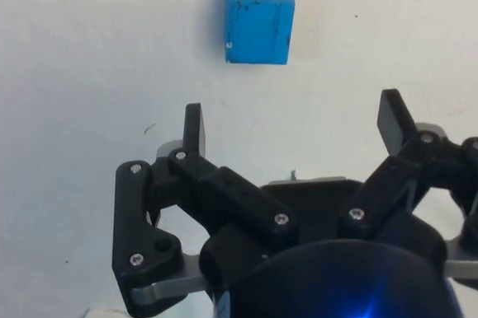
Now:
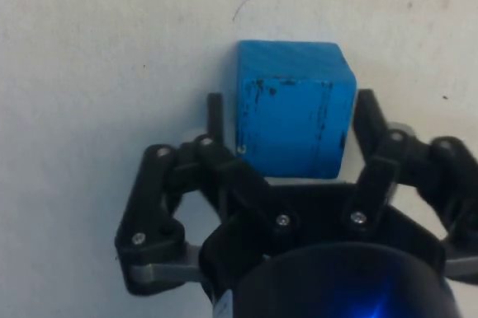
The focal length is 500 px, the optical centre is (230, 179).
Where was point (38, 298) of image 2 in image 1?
[89, 163]
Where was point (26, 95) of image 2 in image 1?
[89, 14]
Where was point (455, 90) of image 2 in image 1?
[362, 11]
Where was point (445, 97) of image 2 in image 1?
[356, 16]
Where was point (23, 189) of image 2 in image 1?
[83, 81]
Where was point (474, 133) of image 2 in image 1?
[376, 41]
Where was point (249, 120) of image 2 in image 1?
[233, 26]
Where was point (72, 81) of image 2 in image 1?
[119, 5]
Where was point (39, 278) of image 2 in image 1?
[90, 148]
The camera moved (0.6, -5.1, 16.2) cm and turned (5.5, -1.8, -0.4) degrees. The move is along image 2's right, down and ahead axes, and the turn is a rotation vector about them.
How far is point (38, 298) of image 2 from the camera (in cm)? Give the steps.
In image 1: (89, 163)
Lens distortion: small
With the camera's turn undone = (89, 163) rotated by (-5.5, 1.8, 0.4) degrees = (106, 210)
Shift in y = 210 - 298 = -88 px
Pixels from centre = 210 - 179 = 31 px
Depth = (focal length * move down - pixels from centre * move ahead) / shift = (500 * (-5.1) - 31 * 16.2) / (-88) = (-2550 - 502.2) / (-88) = -3052.2 / (-88) = 34.7 cm
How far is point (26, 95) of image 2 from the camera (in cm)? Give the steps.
In image 1: (89, 14)
Lens distortion: small
With the camera's turn undone = (89, 14) rotated by (-5.5, 1.8, 0.4) degrees = (110, 66)
Shift in x = 110 - 26 = 84 px
Pixels from centre = 110 - 230 = -120 px
Depth = (focal length * move right - pixels from centre * move ahead) / shift = (500 * 0.6 - (-120) * 16.2) / 84 = (300 - (-1944)) / 84 = 2244 / 84 = 26.7 cm
